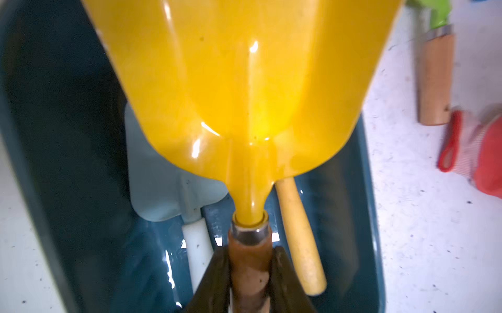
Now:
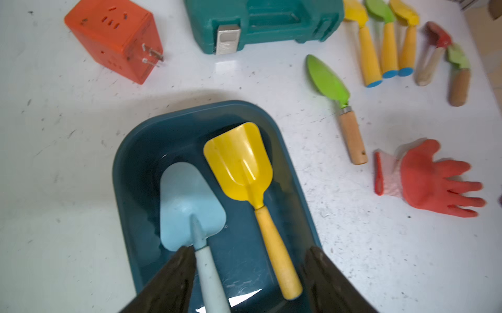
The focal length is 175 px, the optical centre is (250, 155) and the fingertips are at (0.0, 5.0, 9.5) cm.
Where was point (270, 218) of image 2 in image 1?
[295, 189]
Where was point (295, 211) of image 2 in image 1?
[338, 187]
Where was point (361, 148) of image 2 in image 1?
[445, 101]
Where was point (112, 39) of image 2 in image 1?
out of view
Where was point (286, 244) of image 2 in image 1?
[313, 225]
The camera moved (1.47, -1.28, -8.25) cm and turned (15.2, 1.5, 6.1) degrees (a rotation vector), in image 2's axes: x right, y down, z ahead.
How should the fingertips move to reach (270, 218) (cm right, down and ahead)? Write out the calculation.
In image 1: (295, 189)
Lens distortion: small
Without the rotation = (295, 189) rotated by (-15.2, -1.5, -6.1) degrees = (300, 235)
Parallax in x = 300 - 270 = 30 px
Pixels from centre = 300 - 250 = 50 px
Depth = (focal length * move right - pixels from centre * move ahead) / parallax = (175 * 1.47 - 50 * (-8.25)) / 30 = (257.25 - (-412.5)) / 30 = 669.75 / 30 = 22.3 cm
Right of the camera ~ 2.5 cm
Down from the camera ~ 7.4 cm
Offset = (right, down, depth) - fingertips = (2.5, 7.4, 22.3) - (0.0, 5.0, 9.5) = (2.5, 2.4, 12.8) cm
Between the fingers? no
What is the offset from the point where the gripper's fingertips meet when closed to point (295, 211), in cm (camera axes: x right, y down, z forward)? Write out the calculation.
In image 1: (338, 187)
Lens distortion: small
Without the rotation = (338, 187) rotated by (-15.2, -1.5, -6.1) degrees = (345, 227)
Parallax in x = 345 - 295 = 50 px
Pixels from centre = 345 - 250 = 95 px
Depth = (focal length * move right - pixels from centre * move ahead) / parallax = (175 * 1.47 - 95 * (-8.25)) / 50 = (257.25 - (-783.75)) / 50 = 1041 / 50 = 20.8 cm
Right of the camera ~ 5.3 cm
Down from the camera ~ 6.3 cm
Offset = (right, down, depth) - fingertips = (5.3, 6.3, 20.8) - (0.0, 5.0, 9.5) = (5.3, 1.3, 11.3) cm
Between the fingers? no
